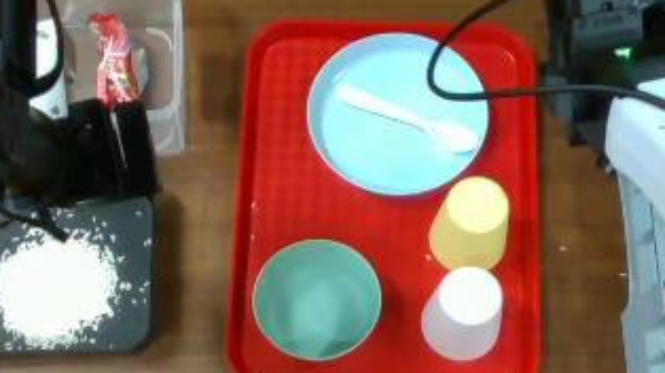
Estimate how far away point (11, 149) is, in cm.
50.7
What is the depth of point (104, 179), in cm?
65.5
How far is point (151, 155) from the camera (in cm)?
67.3
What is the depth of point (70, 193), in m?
0.657
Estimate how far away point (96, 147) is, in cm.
65.5
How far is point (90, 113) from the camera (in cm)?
65.5
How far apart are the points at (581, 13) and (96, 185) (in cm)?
35.5
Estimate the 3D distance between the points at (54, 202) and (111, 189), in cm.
4.1
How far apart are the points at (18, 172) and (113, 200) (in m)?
0.103
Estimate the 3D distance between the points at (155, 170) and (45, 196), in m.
0.078
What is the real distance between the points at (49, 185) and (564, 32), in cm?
37.6
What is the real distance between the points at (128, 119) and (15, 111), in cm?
17.1
